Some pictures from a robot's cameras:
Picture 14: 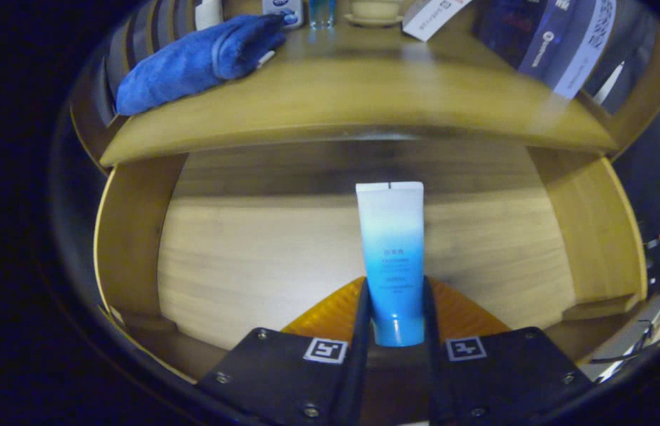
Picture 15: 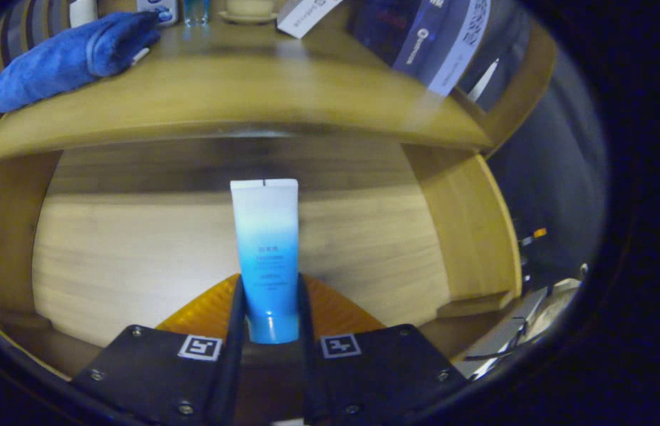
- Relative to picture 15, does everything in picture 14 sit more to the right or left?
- Right
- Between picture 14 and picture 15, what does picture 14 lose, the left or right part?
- Right
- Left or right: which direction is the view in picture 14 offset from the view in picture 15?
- Left
